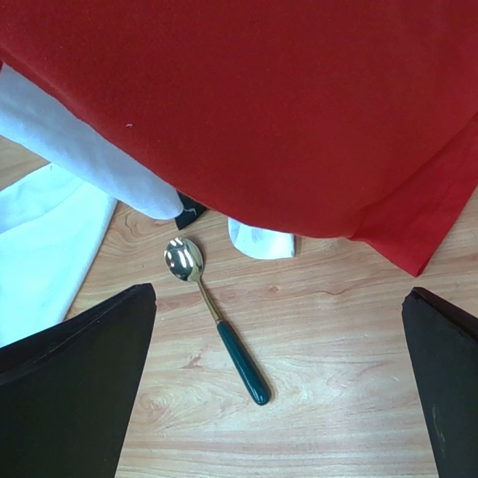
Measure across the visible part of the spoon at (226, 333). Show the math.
Physical span ≈ 18.4 cm
Edges: (173, 238), (265, 404)
Span in the image = √((265 - 173)² + (404 - 238)²) = 190 px
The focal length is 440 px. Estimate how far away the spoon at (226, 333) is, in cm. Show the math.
Distance = focal length × physical span / span in the image = 440 × 18.4 / 190 = 42.6 cm
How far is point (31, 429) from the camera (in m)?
0.077
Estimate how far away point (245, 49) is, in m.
0.151
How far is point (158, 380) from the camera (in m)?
0.447
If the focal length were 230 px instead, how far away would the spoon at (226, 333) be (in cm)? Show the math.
Distance = focal length × physical span / span in the image = 230 × 18.4 / 190 = 22.3 cm
